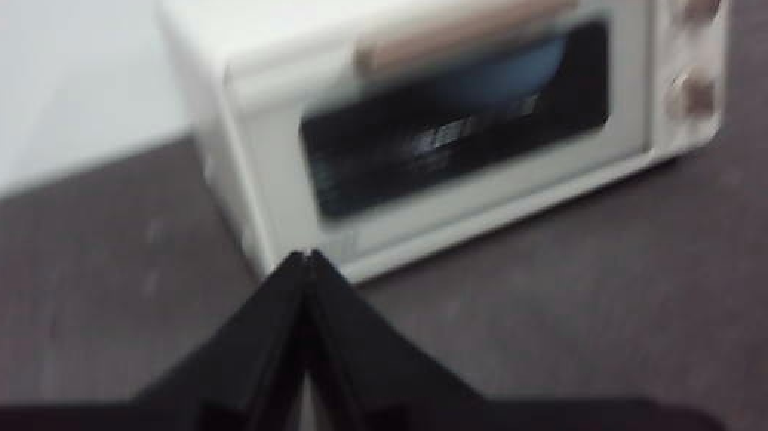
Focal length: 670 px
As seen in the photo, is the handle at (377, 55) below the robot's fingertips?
No
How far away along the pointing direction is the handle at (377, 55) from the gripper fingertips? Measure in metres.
0.256 metres
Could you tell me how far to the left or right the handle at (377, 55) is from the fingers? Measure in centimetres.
Right 3.9 centimetres
